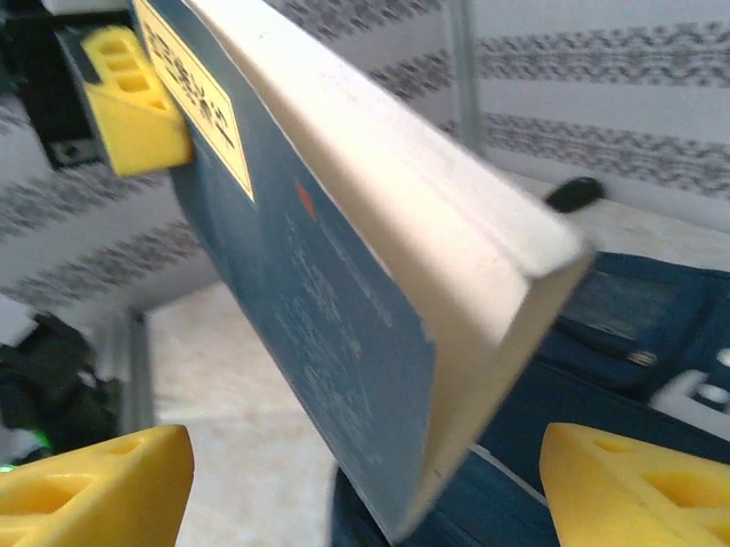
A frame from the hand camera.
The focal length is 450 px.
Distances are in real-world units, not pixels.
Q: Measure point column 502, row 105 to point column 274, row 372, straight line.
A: 64.4 centimeters
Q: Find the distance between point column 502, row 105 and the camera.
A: 83.6 centimeters
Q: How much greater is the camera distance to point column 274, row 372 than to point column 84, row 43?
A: 36.1 centimeters
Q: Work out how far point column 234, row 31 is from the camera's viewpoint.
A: 9.6 centimeters
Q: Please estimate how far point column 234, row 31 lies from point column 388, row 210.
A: 5.8 centimeters
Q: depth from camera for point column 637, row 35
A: 57.2 centimeters
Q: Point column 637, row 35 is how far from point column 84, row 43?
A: 64.9 centimeters
